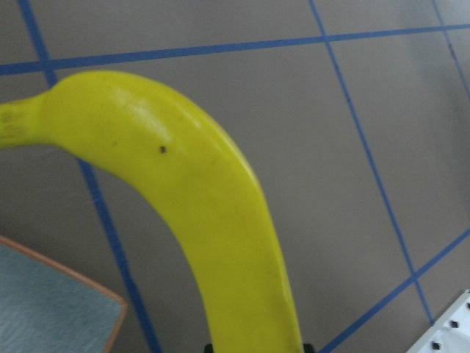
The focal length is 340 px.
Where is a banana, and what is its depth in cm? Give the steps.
Position in the image: (125, 123)
Opposite edges: (56, 86), (295, 313)
Apparent size = √((295 − 56)² + (313 − 86)²) = 330 px
Physical size ≈ 13.2 cm
Depth = focal length × physical size / apparent size = 340 × 13.2 / 330 = 13.6 cm
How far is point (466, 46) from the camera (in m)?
0.645
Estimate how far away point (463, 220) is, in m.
0.538
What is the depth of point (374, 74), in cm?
51.0
